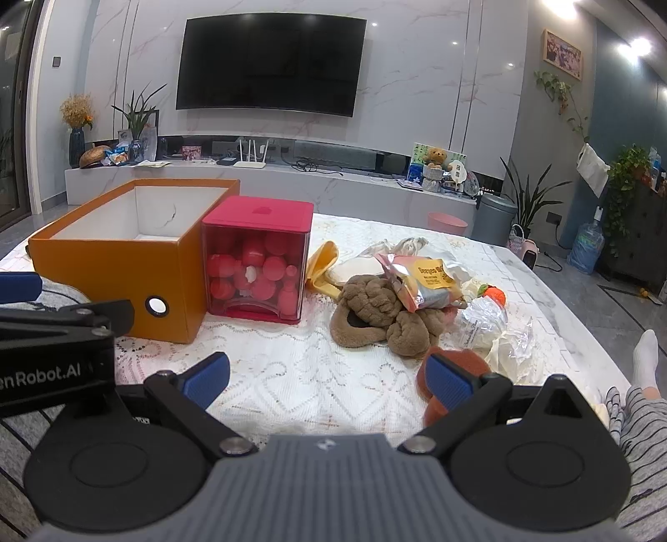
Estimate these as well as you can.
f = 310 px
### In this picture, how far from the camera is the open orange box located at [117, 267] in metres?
The open orange box located at [117, 267] sits about 0.26 m away.

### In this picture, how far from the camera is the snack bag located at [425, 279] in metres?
The snack bag located at [425, 279] sits about 0.36 m away.

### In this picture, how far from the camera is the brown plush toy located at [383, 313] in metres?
The brown plush toy located at [383, 313] sits about 0.36 m away.

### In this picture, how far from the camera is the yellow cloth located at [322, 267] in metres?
The yellow cloth located at [322, 267] sits about 0.43 m away.

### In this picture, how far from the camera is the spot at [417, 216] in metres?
The spot at [417, 216] sits about 1.87 m away.

